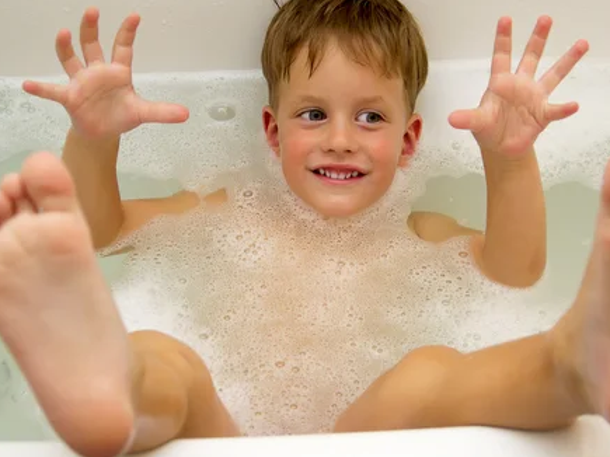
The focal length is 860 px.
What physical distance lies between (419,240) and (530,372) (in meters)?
0.44

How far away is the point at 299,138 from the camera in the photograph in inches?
42.5

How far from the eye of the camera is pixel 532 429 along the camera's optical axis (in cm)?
69

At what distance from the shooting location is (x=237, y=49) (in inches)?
53.1

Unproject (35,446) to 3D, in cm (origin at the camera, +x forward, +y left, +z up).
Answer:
(68, 21, -17)

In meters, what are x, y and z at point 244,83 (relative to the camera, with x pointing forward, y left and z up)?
(1.36, 0.09, 0.23)

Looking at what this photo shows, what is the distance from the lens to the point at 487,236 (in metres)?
1.07

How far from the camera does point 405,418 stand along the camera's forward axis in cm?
84

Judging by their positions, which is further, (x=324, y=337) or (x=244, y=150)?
(x=244, y=150)

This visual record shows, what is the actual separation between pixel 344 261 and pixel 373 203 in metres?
0.10

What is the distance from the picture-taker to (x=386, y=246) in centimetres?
115

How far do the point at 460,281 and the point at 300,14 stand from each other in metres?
0.41

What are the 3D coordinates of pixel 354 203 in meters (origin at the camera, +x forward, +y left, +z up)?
(1.09, -0.06, 0.03)

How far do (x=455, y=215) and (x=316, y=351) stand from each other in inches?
12.9

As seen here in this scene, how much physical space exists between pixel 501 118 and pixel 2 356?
0.67 meters

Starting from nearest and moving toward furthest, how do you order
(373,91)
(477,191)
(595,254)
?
1. (595,254)
2. (373,91)
3. (477,191)

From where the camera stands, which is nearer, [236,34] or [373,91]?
[373,91]

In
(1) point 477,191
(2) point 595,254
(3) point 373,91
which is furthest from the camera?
(1) point 477,191

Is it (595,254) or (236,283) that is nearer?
(595,254)

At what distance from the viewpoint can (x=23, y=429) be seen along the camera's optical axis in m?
0.99

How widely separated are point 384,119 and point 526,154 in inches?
7.2

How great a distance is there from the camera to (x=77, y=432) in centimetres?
63

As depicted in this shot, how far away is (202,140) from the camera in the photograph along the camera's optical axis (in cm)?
131
